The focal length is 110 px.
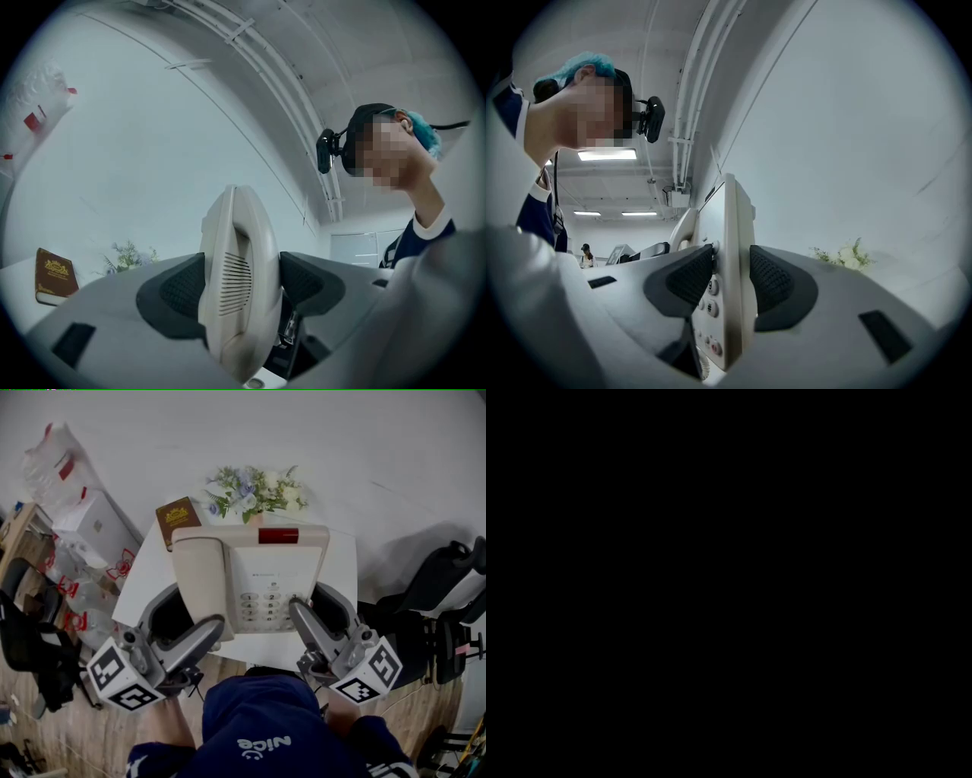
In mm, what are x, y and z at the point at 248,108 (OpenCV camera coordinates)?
(81, -1118, 1251)

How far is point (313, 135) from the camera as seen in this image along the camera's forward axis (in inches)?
51.32

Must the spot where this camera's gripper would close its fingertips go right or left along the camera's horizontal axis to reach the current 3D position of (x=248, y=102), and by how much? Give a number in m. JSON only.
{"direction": "right", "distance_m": 0.066}

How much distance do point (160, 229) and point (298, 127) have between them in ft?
5.763

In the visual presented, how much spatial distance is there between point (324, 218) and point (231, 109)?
3.191 metres

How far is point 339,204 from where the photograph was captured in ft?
6.394

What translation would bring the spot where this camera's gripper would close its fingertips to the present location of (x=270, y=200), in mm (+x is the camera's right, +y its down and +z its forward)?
(284, -2, 1049)

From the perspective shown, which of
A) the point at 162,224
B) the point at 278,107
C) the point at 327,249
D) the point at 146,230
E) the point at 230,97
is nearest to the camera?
the point at 146,230

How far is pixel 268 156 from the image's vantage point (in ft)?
4.271

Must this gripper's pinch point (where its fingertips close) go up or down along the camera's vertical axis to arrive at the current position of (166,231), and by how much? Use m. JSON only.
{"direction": "down", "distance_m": 0.119}

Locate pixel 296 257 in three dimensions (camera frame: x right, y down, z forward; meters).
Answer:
(0.039, 0.044, 0.072)

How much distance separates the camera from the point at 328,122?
5.954 ft

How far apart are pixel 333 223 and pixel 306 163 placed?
1.692 metres

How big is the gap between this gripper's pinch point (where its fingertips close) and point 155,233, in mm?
551

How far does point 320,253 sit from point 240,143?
288.1cm

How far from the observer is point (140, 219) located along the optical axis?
1.362ft

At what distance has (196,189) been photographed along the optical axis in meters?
0.638

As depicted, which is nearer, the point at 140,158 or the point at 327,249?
the point at 140,158

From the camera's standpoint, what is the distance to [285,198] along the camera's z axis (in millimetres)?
1405

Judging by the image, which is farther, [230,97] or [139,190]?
[230,97]

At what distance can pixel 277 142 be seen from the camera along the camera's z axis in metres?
1.628

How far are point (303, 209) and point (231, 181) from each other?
160.8 cm

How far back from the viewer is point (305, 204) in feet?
6.574

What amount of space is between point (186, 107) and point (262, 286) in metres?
1.013

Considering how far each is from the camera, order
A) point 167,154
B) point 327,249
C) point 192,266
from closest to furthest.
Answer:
point 192,266 < point 167,154 < point 327,249

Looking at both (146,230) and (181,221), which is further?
(181,221)

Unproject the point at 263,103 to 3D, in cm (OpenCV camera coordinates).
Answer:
(36.3, -157.1, 160.8)
